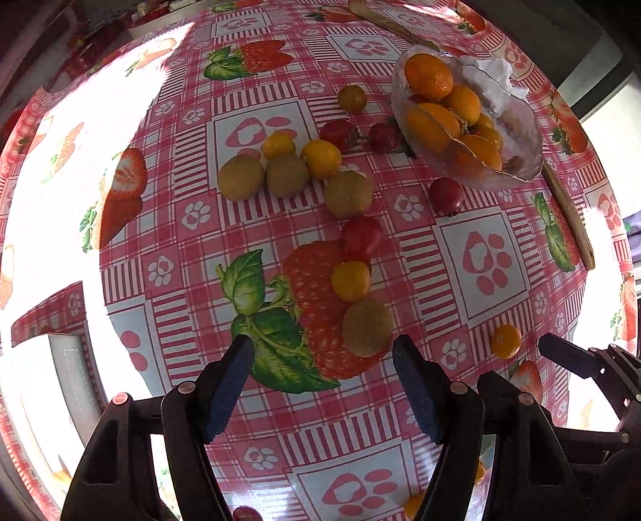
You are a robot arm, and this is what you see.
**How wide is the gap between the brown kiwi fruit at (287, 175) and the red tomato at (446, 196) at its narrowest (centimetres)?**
7cm.

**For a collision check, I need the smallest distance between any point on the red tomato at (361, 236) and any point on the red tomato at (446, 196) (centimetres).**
4cm.

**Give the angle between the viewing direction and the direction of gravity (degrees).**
13 deg.

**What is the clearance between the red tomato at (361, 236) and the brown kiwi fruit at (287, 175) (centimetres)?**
3cm.

